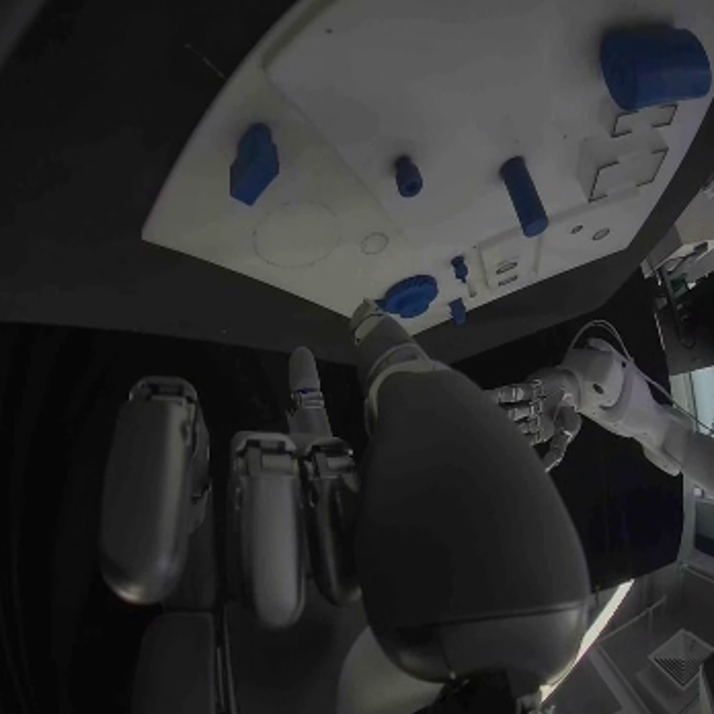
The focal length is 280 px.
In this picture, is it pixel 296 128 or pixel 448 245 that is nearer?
pixel 296 128

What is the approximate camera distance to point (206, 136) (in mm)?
104

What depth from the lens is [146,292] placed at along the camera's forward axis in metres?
0.184

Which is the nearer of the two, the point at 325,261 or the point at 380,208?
the point at 380,208

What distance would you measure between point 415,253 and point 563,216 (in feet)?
0.484

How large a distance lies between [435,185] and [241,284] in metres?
0.163

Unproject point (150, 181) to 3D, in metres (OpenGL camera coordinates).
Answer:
(-0.109, 0.079, -0.115)

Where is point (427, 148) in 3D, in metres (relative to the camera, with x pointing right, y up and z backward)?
(0.035, 0.087, -0.127)

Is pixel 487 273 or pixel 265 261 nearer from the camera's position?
pixel 265 261

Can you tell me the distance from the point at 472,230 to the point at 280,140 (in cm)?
17.2

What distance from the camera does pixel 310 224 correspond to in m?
0.179

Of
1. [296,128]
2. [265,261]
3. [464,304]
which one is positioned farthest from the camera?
[464,304]

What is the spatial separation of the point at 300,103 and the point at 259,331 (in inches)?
9.27

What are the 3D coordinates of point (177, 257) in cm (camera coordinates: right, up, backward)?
(-12.6, 6.0, -16.9)

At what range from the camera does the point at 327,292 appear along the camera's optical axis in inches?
10.38

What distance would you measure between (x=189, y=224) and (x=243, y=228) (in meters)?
0.034

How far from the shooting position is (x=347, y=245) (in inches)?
8.21

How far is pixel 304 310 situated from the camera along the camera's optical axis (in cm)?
29.1

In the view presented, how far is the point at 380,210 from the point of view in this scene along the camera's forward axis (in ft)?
0.599

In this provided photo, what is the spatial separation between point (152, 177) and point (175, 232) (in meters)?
0.034

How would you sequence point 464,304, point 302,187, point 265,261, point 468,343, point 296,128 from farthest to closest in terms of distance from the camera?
point 468,343 → point 464,304 → point 265,261 → point 302,187 → point 296,128

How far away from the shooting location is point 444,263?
26.6 cm

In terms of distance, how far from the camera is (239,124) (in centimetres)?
10.5
